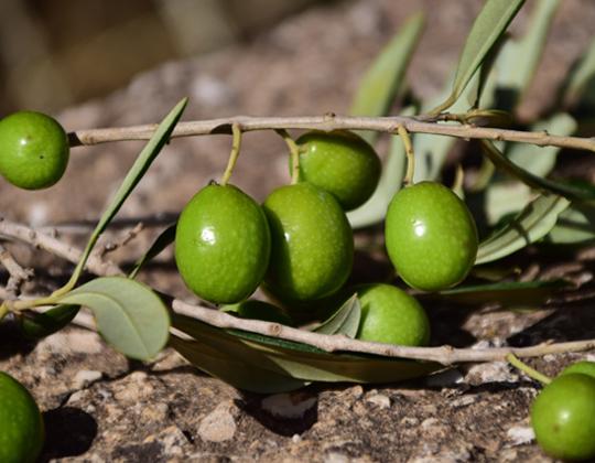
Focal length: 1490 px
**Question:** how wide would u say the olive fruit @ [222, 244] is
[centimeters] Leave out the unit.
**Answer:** 1.7

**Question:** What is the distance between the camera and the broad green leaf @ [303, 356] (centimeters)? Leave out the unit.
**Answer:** 27.8

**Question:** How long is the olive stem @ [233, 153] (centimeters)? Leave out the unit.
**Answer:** 1.2

